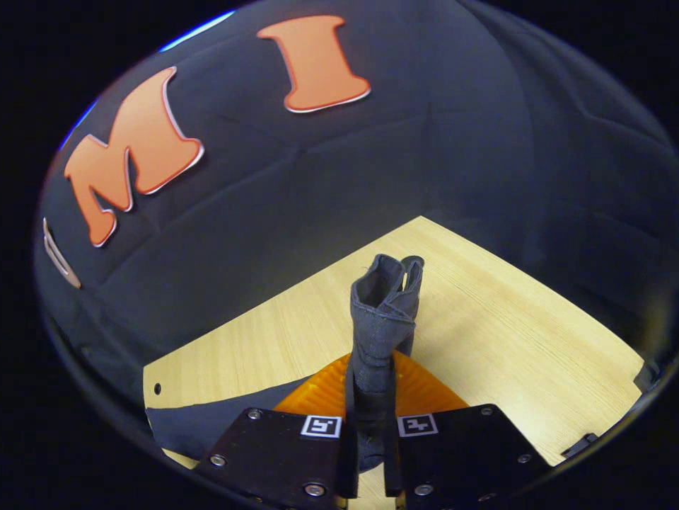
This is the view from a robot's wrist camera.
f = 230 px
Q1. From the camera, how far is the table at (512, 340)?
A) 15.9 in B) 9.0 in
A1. B

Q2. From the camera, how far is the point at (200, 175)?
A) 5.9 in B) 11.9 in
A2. B

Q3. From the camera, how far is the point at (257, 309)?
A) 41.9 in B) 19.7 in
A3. B

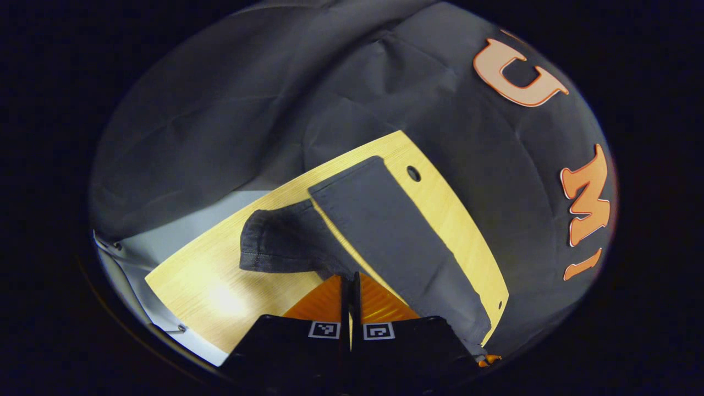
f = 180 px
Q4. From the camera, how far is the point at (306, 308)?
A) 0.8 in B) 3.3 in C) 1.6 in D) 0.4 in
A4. B

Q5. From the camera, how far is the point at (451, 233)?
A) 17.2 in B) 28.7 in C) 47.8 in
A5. A

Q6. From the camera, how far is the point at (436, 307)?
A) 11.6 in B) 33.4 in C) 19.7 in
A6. A

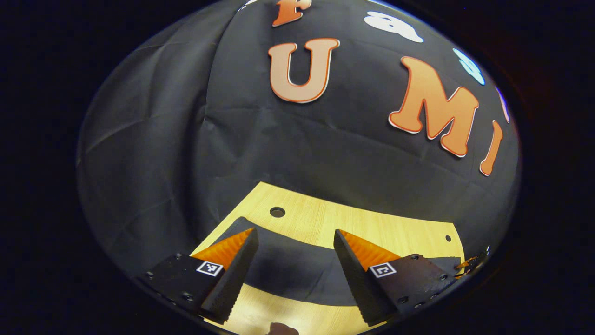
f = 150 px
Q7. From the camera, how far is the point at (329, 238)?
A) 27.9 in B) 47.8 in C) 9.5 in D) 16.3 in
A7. D

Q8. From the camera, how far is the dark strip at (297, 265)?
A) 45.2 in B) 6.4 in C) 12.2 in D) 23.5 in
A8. C

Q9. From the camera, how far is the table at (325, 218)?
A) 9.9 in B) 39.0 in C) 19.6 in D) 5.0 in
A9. C

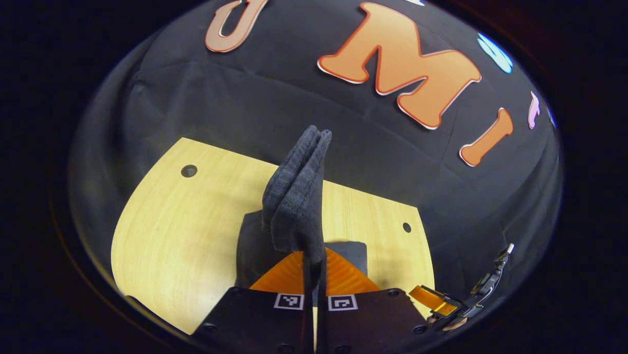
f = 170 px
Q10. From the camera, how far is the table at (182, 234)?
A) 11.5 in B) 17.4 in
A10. A

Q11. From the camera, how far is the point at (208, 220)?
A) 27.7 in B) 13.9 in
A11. B

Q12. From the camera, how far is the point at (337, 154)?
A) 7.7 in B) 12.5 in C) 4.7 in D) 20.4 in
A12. D

